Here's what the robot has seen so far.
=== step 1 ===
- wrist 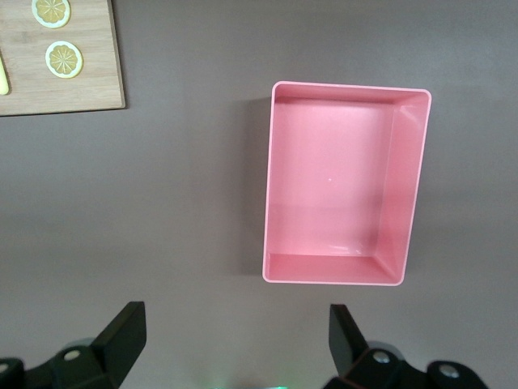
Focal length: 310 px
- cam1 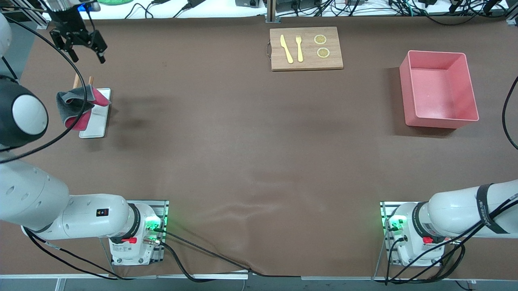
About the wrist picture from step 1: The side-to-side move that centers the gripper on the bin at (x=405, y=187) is 25.4 cm right.
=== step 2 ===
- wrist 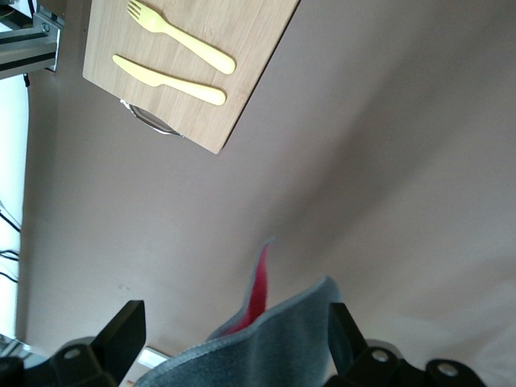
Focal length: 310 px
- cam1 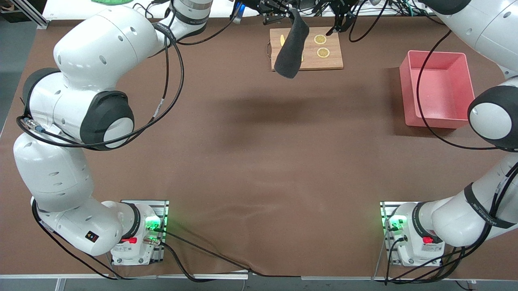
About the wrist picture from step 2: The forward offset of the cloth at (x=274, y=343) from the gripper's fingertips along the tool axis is 1.3 cm.
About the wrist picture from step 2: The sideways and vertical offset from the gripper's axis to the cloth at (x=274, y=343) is 1.9 cm right and 2.8 cm down.
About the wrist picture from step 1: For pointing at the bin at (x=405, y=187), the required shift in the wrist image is up.
